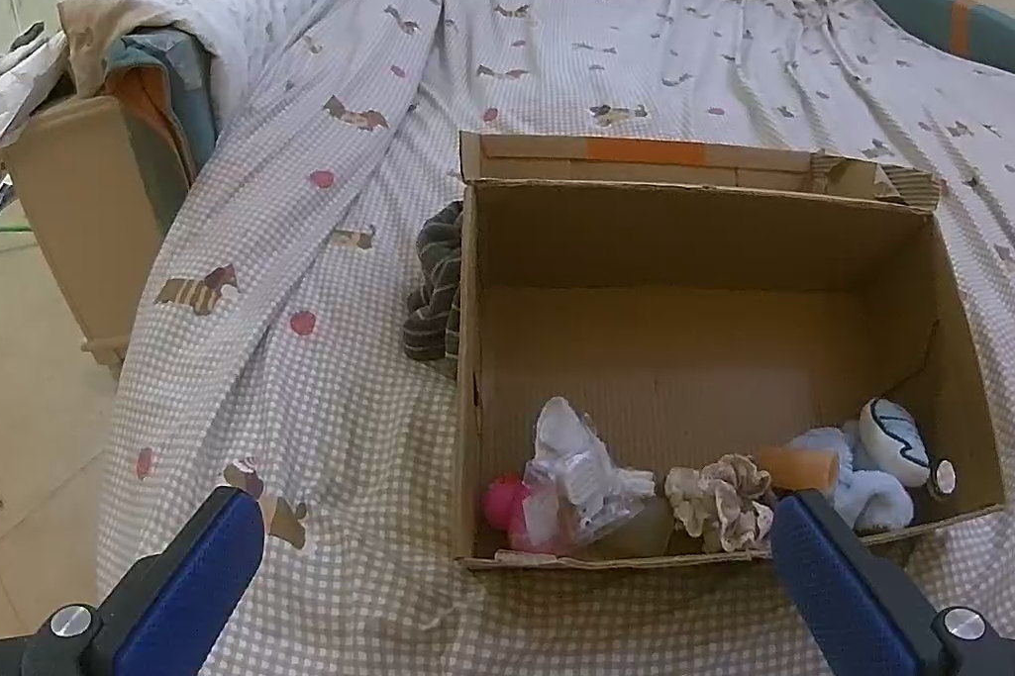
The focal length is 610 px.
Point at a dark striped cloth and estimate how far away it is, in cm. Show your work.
Pixel: (433, 306)
Endpoints: (429, 361), (434, 216)
Size in pixels = sqrt((434 - 429)**2 + (361 - 216)**2) = 145 px
True size ~ 10.3 cm
Depth = focal length * true size / size in pixels = 610 * 10.3 / 145 = 43.3 cm
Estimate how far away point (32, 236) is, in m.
1.41
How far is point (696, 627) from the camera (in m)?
0.27
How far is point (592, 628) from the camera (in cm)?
26.6
